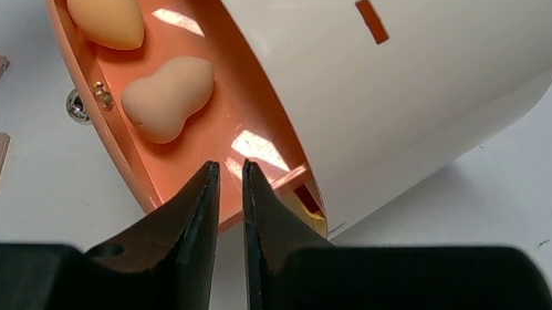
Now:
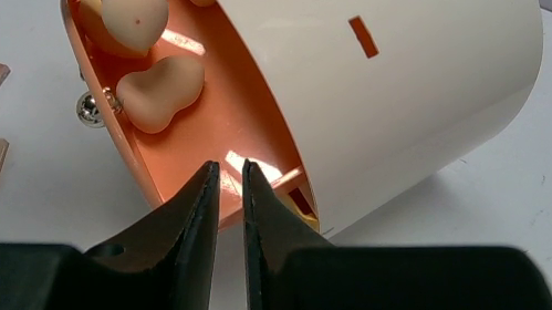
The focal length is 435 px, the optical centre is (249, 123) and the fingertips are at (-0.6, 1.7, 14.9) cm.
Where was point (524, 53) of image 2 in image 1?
[551, 33]
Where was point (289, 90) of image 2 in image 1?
[290, 81]
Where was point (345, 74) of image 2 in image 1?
[352, 62]
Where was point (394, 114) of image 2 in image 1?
[406, 104]
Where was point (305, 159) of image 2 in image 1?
[309, 156]
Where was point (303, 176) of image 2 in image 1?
[309, 173]
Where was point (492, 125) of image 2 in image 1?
[514, 112]
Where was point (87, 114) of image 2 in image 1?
[78, 111]
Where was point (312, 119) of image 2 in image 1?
[315, 112]
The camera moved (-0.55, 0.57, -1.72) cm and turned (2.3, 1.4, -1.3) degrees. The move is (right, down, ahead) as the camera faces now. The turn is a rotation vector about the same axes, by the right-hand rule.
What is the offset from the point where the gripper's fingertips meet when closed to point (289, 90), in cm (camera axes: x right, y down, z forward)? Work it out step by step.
Match in image 1: (290, 81)
Lens distortion: small
Without the rotation = (290, 81) rotated by (-2.3, -1.4, 1.3) degrees = (280, 99)
Parallax in x = 280 − 289 = -9 px, too small to triangulate
Depth by eye ≈ 21.1 cm
Right of the camera = (x − centre x) × depth ÷ focal length = (289 − 249) × 21.1 ÷ 435 = 1.9 cm
Down from the camera = (y − centre y) × depth ÷ focal length = (90 − 123) × 21.1 ÷ 435 = -1.6 cm
From the fingertips = (right, down, depth) − fingertips = (1.9, -1.6, 21.1) − (-0.6, 1.7, 14.9) = (2.5, -3.3, 6.2) cm
Between the fingers? no
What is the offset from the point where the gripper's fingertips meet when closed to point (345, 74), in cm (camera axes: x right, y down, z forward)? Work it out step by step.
Match in image 1: (352, 62)
Lens distortion: small
Without the rotation = (352, 62) rotated by (-2.3, -1.4, 1.3) degrees = (342, 82)
Parallax in y = 82 − 74 = 8 px, too small to triangulate
Depth by eye ≈ 21.8 cm
Right of the camera = (x − centre x) × depth ÷ focal length = (345 − 249) × 21.8 ÷ 435 = 4.8 cm
Down from the camera = (y − centre y) × depth ÷ focal length = (74 − 123) × 21.8 ÷ 435 = -2.5 cm
From the fingertips = (right, down, depth) − fingertips = (4.8, -2.5, 21.8) − (-0.6, 1.7, 14.9) = (5.4, -4.2, 6.9) cm
Between the fingers? no
